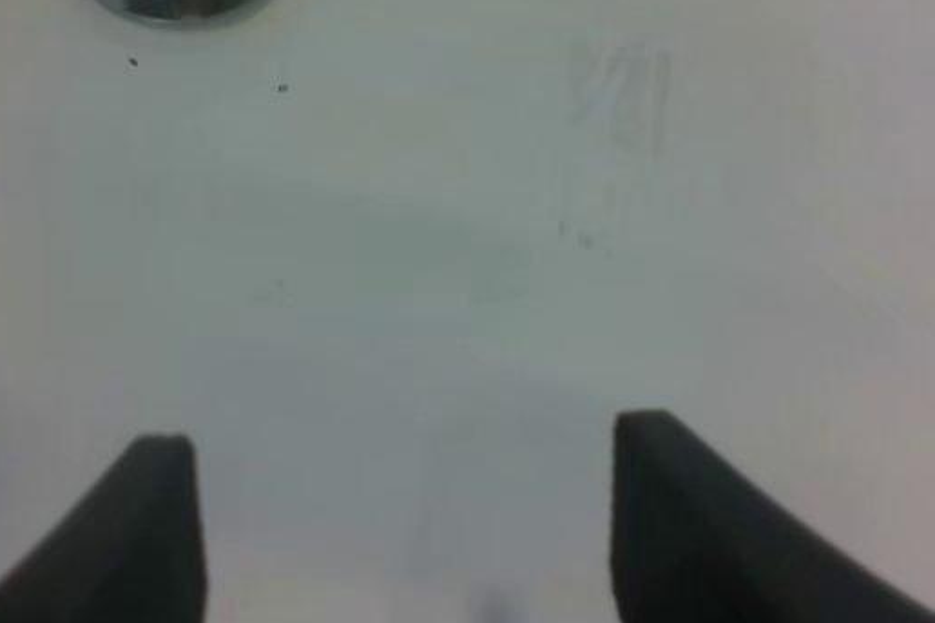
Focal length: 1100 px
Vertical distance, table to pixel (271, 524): 0 mm
